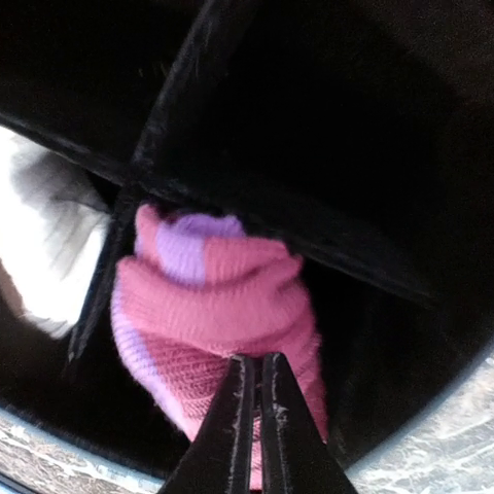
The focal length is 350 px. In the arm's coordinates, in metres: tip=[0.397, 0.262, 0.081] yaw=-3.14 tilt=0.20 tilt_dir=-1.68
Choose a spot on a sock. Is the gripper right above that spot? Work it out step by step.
Sock: pixel (206, 293)
Going straight down, the gripper lands at: (258, 368)
Offset right in the image ≈ -0.012 m
Offset up in the image ≈ 0.018 m
Image right, in the arm's axes = (cos(yaw), sin(yaw)) = (cos(-3.14), sin(-3.14)) = (-1.000, -0.002)
Image up, in the arm's axes = (-sin(yaw), cos(yaw)) = (0.002, -1.000)
Move = offset right · image right + offset up · image up = -0.012 · (-1.000, -0.002) + 0.018 · (0.002, -1.000) = (0.012, -0.018) m
Goal = tip + move = (0.397, 0.262) + (0.012, -0.018) = (0.409, 0.244) m
Distance to move = √(0.012² + (-0.018)²) = 0.022 m
Lined up (within 0.02 m)? 0.022 ≥ 0.02, so no
